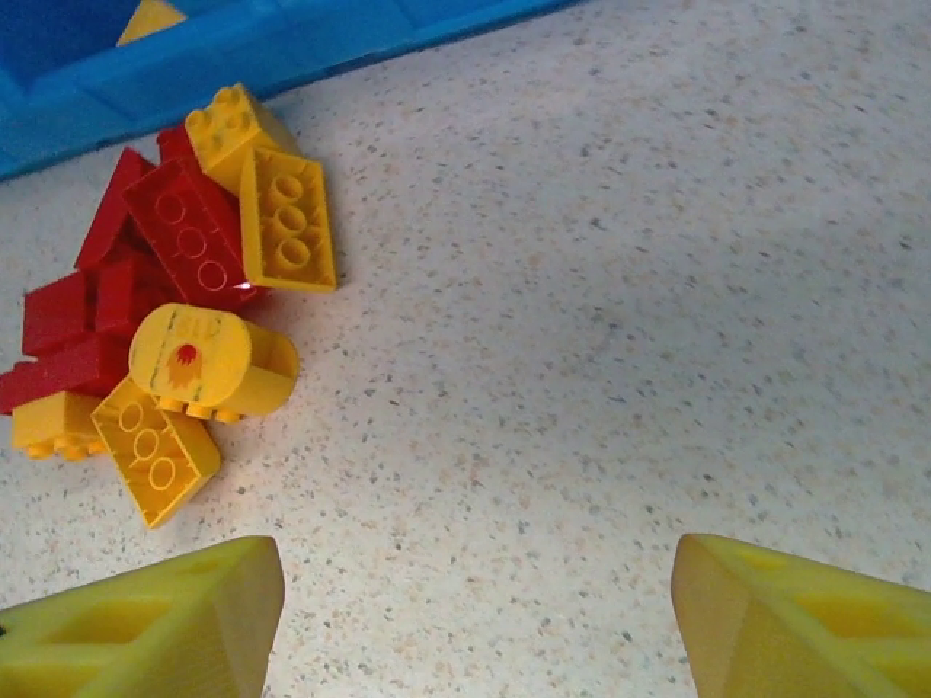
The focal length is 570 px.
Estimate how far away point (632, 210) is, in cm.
21.3
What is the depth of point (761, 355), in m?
0.186
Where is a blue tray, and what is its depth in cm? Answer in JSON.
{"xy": [79, 93], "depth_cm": 26.1}
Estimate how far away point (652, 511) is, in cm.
18.6
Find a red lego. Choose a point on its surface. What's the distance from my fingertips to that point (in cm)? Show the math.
Where the fingertips would meet: at (476, 566), depth ≈ 9.3 cm
Red lego: at (185, 217), depth ≈ 24.3 cm
Ahead = object depth - fingertip depth = 24.3 - 9.3 = 15.0 cm
Right of the fingertips ≈ -12.2 cm
Down from the fingertips ≈ -9.4 cm
Distance = √(ahead² + right² + down²) = √(15.0² + (-12.2)² + (-9.4)²) = 21.5 cm
